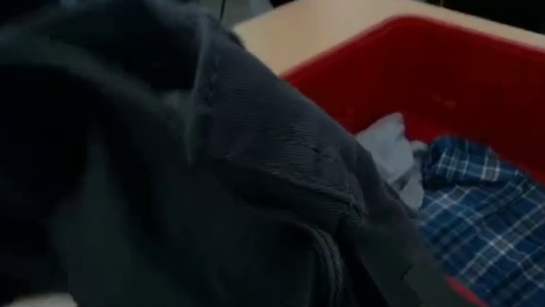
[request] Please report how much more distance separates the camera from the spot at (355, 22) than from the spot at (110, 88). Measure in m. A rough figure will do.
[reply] 1.06 meters
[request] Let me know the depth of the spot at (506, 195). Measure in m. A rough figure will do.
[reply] 0.54 meters
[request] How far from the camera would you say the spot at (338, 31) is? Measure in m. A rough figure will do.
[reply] 1.15 meters
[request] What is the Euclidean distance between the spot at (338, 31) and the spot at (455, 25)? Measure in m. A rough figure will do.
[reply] 0.55 meters
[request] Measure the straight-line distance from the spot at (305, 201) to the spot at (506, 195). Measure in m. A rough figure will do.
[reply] 0.57 meters
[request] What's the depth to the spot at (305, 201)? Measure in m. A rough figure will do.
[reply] 0.09 meters
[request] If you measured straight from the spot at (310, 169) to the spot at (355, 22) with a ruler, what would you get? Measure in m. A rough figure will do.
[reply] 1.19 meters
